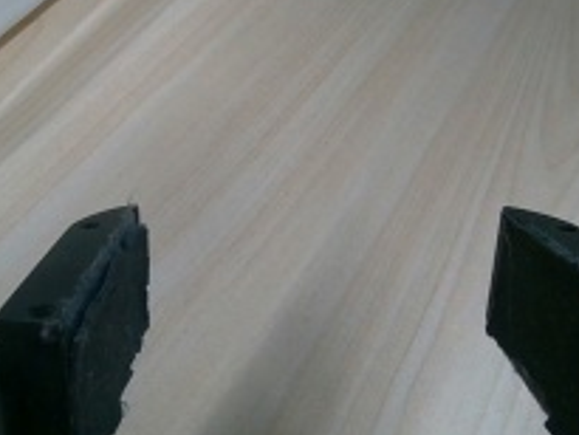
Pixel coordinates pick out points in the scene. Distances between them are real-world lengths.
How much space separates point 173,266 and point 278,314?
3.0cm

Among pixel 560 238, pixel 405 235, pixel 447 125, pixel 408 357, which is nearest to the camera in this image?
pixel 560 238

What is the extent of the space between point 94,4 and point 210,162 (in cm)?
7.6

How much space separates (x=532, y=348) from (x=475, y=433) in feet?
0.24

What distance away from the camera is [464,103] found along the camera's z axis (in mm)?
216

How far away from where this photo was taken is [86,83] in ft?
0.62

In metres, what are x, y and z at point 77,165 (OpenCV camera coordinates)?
(-0.061, -0.015, 0.173)

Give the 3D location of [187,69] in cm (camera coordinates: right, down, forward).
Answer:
(-3.4, -4.9, 20.0)

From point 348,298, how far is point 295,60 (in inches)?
3.51

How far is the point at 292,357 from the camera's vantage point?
0.15 metres

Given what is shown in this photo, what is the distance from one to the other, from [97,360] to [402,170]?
5.37 inches

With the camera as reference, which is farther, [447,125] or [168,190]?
[447,125]

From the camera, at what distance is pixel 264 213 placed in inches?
6.92

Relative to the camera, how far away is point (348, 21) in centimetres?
22.7

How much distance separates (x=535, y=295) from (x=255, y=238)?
0.09m

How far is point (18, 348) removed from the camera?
67 millimetres

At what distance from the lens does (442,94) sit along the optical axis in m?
0.22

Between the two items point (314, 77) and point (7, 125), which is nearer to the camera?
point (7, 125)

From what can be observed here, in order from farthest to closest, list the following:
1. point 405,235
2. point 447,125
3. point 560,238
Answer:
1. point 447,125
2. point 405,235
3. point 560,238

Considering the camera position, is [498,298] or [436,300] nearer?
[498,298]

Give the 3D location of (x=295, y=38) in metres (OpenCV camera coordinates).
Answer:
(0.002, -0.064, 0.217)

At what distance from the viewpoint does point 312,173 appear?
0.19 metres

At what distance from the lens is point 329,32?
0.728 ft
